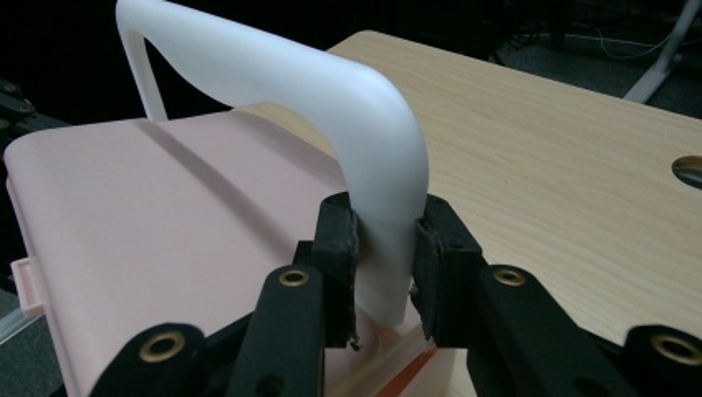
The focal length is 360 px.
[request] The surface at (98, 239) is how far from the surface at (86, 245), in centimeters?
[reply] 0.6 centimeters
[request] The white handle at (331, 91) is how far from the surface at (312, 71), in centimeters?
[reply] 0.8 centimeters
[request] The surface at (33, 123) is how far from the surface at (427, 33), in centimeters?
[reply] 156.0 centimeters
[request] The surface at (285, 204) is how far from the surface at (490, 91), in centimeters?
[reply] 41.7 centimeters
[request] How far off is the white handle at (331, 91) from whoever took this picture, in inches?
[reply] 3.2 inches
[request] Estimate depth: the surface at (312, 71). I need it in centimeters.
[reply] 8.5 centimeters
